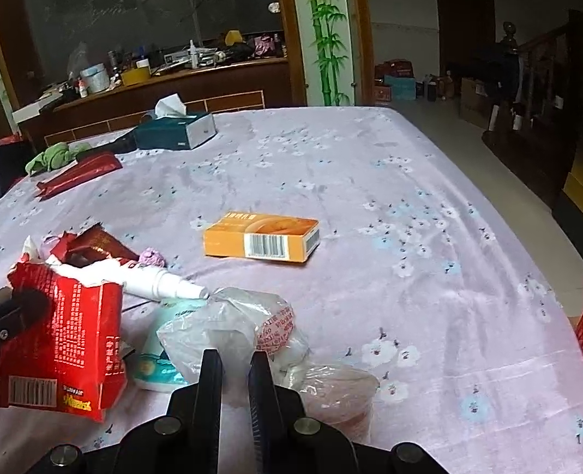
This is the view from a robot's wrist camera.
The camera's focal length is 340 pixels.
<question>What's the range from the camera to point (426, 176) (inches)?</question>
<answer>17.7 inches.</answer>
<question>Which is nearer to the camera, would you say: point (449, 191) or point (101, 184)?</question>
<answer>Point (449, 191) sits closer.</answer>
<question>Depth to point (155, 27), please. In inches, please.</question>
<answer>About 41.8 inches.</answer>
